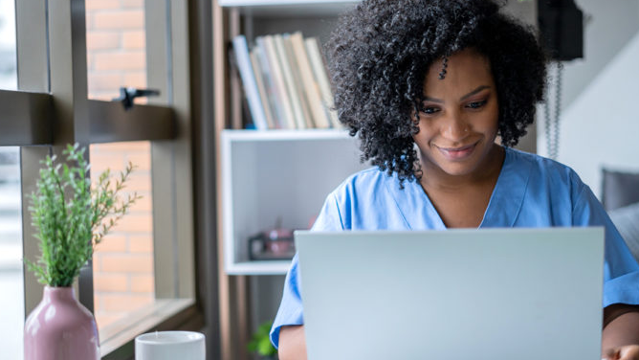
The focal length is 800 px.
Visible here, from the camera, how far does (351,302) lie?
3.11 feet

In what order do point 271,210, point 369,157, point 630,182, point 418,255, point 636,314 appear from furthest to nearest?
point 630,182
point 271,210
point 369,157
point 636,314
point 418,255

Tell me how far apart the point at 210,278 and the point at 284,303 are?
1164 mm

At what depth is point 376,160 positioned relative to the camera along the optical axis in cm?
156

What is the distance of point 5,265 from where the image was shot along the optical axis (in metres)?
1.57

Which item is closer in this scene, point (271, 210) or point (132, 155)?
point (132, 155)

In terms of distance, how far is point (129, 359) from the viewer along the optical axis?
198 centimetres

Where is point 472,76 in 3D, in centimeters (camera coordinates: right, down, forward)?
(26, -18, 138)

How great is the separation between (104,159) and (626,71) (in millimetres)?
2859

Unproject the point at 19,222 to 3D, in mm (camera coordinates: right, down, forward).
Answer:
(-606, 86, 1614)

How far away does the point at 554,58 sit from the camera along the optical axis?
2128mm

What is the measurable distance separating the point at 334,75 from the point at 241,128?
1027 mm

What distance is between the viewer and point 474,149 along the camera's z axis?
1392 mm

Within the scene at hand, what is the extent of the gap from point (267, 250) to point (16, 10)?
1225 mm

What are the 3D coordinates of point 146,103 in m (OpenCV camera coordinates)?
(-0.49, -0.22, 2.27)

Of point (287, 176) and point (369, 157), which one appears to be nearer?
point (369, 157)

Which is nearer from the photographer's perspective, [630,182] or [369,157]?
[369,157]

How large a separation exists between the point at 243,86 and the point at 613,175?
2027 mm

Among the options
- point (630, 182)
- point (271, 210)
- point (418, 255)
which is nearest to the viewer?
point (418, 255)

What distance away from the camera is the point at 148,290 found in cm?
238

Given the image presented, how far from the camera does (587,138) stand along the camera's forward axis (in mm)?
4042

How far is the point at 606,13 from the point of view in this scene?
13.2 feet

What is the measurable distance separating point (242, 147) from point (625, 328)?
156cm
